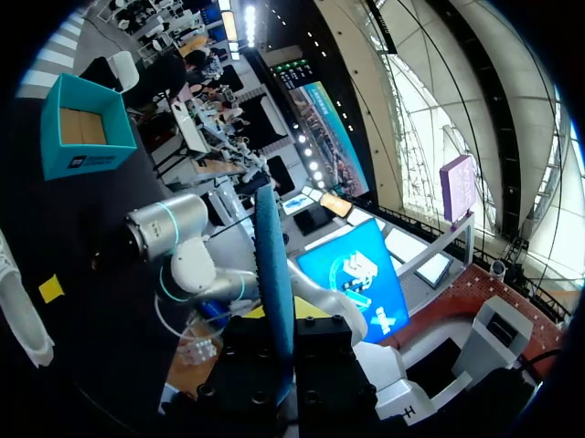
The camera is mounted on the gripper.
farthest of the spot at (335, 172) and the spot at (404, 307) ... The spot at (335, 172)
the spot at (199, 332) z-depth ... 151cm
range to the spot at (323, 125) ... 564cm
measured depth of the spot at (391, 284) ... 132cm
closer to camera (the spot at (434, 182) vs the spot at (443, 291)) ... The spot at (443, 291)
